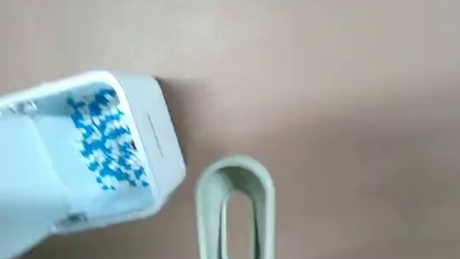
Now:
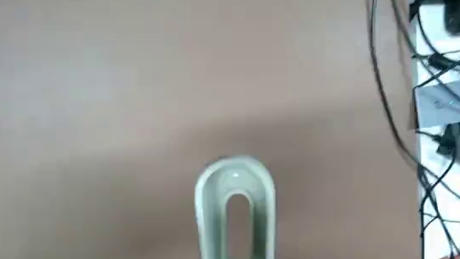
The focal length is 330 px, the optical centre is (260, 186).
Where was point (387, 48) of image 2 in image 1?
out of view
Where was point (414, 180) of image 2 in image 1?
out of view
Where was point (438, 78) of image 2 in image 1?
out of view
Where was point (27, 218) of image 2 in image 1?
[57, 15]
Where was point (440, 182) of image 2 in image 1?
out of view
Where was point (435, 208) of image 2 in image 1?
out of view
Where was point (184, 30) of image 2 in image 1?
out of view
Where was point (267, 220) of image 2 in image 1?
moved
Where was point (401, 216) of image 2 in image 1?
out of view
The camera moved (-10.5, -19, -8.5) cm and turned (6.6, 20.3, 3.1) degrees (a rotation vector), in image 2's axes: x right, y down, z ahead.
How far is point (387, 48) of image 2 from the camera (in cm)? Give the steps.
Match in image 1: out of view, so can't triangulate
Estimated depth: about 48.2 cm
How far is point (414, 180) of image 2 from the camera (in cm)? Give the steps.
Match in image 1: out of view, so can't triangulate
Estimated depth: about 54.8 cm
